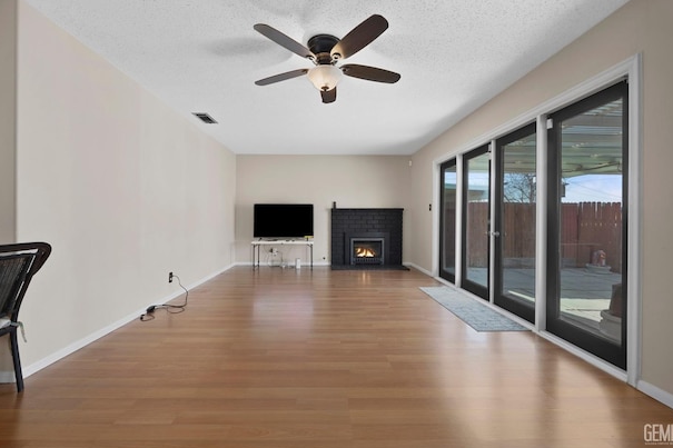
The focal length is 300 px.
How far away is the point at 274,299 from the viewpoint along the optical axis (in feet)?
12.9

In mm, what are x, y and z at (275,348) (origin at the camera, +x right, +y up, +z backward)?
(-496, -1004, -2451)

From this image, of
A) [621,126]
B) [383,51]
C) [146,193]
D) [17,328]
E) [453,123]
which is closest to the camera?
[17,328]

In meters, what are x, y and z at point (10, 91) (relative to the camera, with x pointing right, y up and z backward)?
(-2.10, 0.85, -1.90)

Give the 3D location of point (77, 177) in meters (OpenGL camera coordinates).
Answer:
(-2.06, 0.37, -2.36)

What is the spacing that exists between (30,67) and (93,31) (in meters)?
0.55

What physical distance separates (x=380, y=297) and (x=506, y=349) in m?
1.76

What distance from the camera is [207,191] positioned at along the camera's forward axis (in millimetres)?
5053

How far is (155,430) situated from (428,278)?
4.66m

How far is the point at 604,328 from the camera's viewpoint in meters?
2.29

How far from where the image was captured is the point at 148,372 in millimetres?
2043

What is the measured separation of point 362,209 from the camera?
6.80m

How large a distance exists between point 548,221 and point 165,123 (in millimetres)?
4289

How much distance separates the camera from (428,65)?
2791mm

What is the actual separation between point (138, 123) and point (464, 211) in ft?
14.1

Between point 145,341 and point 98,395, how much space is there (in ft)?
2.57

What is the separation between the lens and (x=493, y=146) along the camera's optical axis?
3.63 metres

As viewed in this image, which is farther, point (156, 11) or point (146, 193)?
point (146, 193)

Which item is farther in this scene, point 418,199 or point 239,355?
point 418,199

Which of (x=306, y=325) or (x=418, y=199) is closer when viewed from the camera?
(x=306, y=325)

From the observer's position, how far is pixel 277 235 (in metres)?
6.60

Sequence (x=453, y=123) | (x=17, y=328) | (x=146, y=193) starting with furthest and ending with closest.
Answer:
(x=453, y=123)
(x=146, y=193)
(x=17, y=328)

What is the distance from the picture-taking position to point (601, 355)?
7.32 ft
